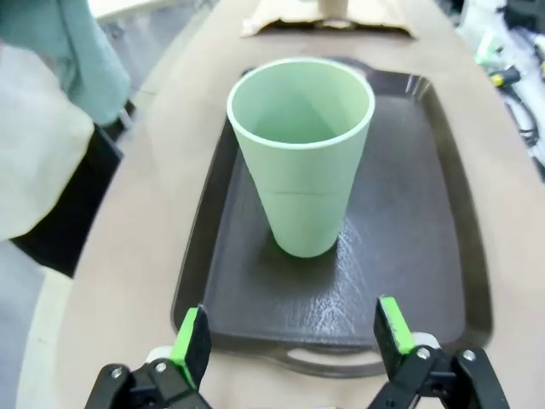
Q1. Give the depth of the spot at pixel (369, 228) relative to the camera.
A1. 299 mm

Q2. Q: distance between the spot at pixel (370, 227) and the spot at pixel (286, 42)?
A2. 407 mm

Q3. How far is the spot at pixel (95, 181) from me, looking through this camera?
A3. 553 mm

